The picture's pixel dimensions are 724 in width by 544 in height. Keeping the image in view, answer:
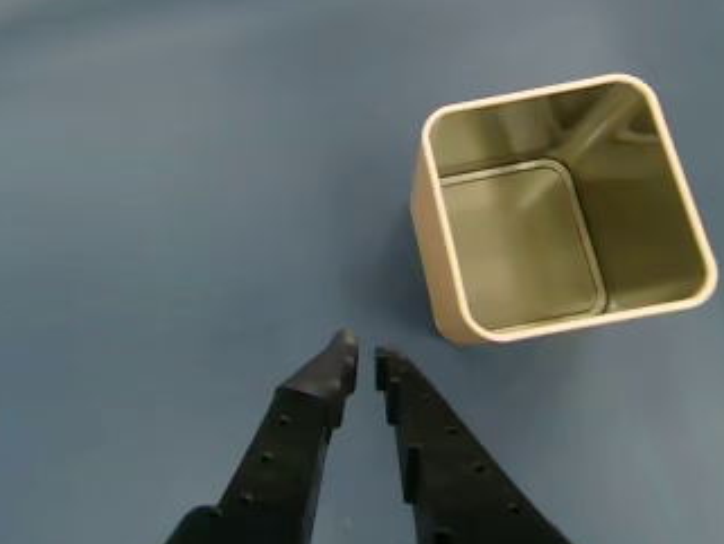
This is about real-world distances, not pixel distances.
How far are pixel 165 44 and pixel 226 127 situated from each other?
0.057 meters

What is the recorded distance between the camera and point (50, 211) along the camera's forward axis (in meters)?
0.264

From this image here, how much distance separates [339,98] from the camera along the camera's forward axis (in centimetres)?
26.5

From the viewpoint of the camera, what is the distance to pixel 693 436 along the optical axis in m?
0.234

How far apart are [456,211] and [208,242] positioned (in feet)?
0.385

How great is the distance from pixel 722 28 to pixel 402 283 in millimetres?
192

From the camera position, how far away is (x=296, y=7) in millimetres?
270

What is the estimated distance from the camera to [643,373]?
0.241 m

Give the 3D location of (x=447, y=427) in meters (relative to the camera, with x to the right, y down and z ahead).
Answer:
(0.017, 0.031, 0.114)

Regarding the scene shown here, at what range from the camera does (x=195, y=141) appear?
0.266 m

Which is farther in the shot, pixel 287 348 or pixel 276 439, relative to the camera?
pixel 287 348

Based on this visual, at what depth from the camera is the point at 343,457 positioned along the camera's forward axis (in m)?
0.243

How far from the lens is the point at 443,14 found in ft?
0.873

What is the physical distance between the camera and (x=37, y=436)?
0.251 meters

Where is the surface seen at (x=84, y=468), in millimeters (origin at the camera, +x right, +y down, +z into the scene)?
(-123, 87, 249)

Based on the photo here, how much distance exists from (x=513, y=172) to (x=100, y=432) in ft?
0.726

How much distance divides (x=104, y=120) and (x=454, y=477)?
249 millimetres

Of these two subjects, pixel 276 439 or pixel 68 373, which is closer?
pixel 276 439

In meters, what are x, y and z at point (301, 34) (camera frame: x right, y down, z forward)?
(-0.031, -0.119, 0.269)

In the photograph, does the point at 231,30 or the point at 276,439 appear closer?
the point at 276,439

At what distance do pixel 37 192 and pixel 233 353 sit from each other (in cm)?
12.8
